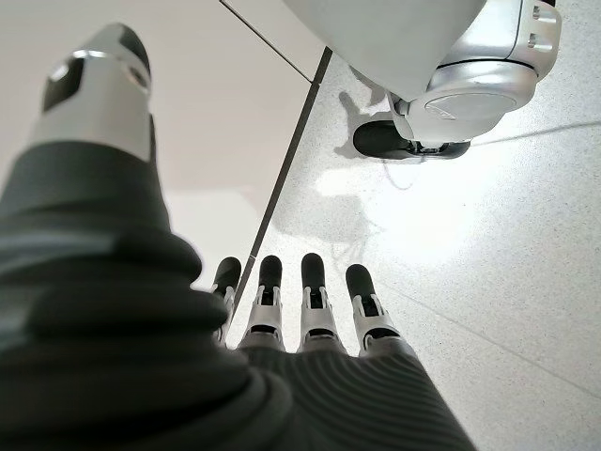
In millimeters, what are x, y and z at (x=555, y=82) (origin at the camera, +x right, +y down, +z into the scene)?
(399, -185, 438)

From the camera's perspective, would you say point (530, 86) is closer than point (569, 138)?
Yes

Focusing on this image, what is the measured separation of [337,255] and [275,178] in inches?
7.98

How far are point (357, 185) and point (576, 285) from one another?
0.356 meters

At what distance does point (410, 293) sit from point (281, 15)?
491mm

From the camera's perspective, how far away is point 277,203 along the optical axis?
630 mm

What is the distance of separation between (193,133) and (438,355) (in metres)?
0.554

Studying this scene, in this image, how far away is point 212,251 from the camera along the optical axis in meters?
0.469

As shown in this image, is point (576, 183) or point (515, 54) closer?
point (515, 54)

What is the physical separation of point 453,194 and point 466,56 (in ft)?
1.163

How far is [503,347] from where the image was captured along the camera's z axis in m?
0.502

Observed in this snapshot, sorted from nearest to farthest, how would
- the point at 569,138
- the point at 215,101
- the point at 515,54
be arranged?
the point at 515,54, the point at 215,101, the point at 569,138

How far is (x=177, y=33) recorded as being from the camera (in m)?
0.254

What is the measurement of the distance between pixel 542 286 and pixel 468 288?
0.100m

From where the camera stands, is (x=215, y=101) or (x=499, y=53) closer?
(x=499, y=53)

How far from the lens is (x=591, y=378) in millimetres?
466

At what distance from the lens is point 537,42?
0.189 m

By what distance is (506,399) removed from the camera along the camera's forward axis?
51.0 cm

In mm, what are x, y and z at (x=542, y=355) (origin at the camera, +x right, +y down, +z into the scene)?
(418, 234, 484)

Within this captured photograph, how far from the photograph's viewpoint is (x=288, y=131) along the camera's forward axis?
1.662ft

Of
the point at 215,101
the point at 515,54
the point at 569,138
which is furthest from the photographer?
the point at 569,138

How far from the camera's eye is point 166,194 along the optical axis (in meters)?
0.327

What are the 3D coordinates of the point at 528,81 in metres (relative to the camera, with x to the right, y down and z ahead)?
(0.163, -0.085, 0.199)
